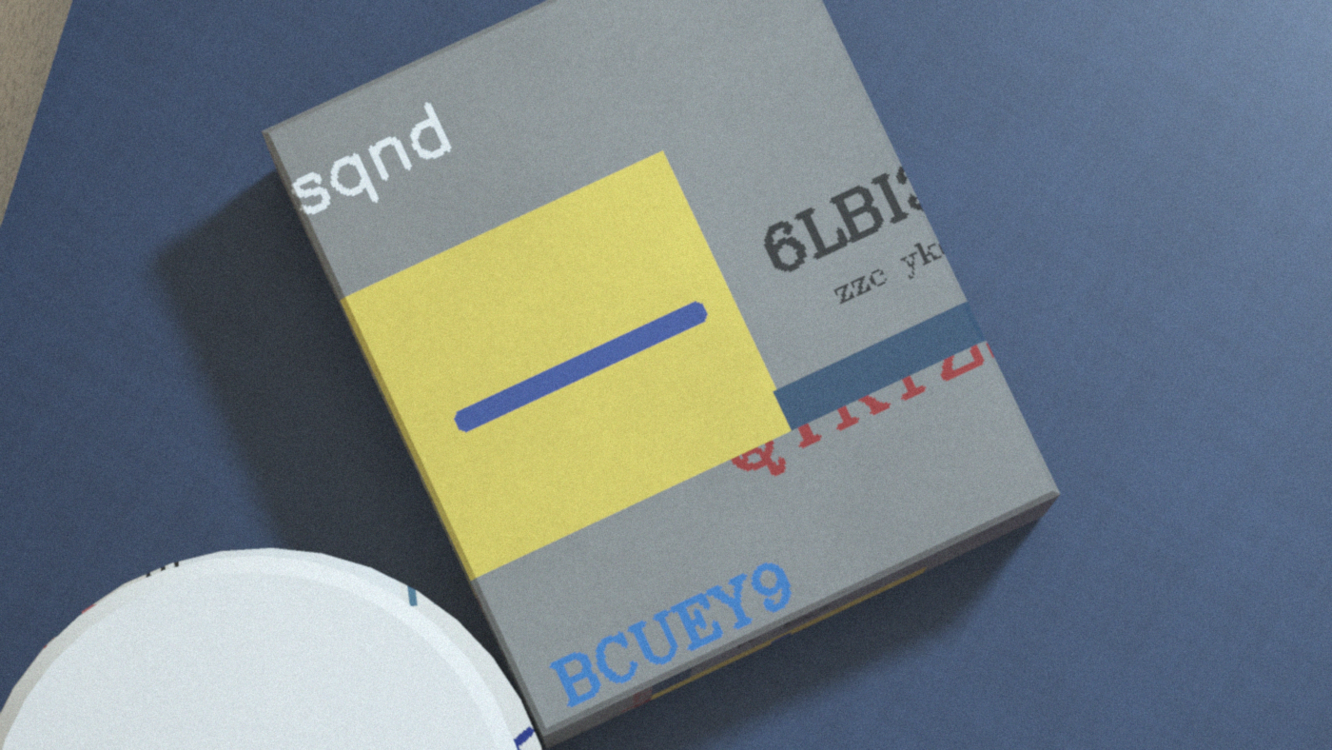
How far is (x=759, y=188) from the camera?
25.42 inches

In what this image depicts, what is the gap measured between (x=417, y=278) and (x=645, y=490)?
4.1 cm

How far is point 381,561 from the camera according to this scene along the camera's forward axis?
666 millimetres

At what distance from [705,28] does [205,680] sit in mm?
140

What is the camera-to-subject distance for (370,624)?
0.549 m

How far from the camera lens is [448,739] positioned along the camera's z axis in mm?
547

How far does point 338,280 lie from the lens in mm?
644

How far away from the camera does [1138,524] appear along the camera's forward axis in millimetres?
668

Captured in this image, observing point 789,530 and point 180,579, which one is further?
point 789,530

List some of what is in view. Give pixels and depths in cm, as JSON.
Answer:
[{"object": "box", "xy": [658, 335], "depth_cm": 64.3}]

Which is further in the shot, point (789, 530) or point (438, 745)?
point (789, 530)

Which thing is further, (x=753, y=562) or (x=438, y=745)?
(x=753, y=562)

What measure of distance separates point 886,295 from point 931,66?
0.046 meters

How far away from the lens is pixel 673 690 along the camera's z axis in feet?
2.180

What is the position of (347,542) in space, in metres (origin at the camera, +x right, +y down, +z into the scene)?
(-0.043, 0.022, 0.667)

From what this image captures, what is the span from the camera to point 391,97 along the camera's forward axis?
0.647 meters

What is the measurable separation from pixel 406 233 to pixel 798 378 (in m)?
0.054

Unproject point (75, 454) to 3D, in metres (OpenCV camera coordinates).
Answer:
(-0.080, 0.011, 0.668)
